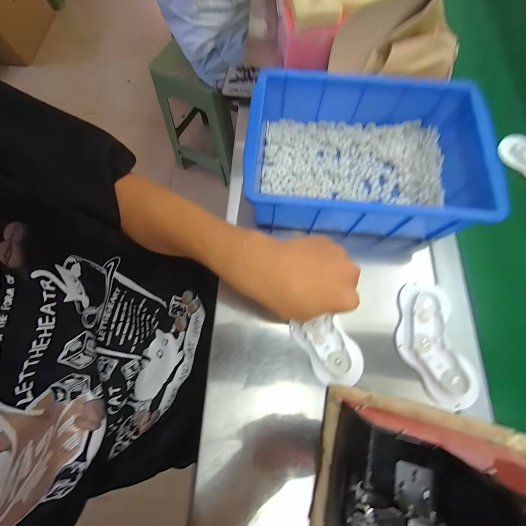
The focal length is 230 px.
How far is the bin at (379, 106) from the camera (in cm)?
32.0
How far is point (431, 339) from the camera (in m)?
0.28
